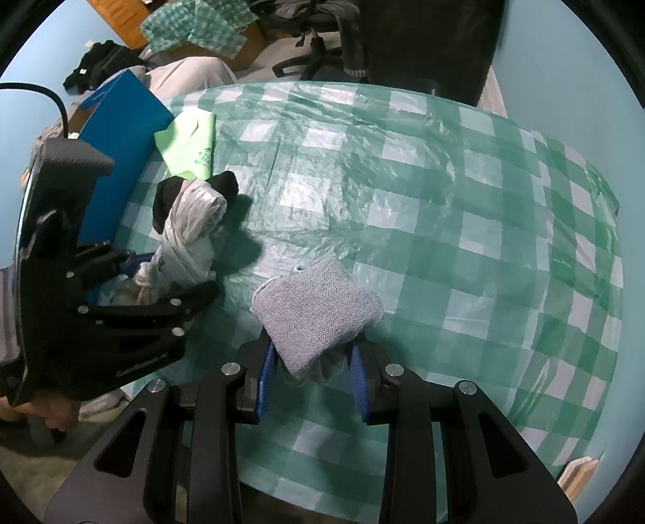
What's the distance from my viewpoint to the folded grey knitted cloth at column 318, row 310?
10 centimeters
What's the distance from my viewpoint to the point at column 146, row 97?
22 centimeters
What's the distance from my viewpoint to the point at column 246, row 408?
6 centimeters
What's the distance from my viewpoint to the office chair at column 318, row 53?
100 centimeters
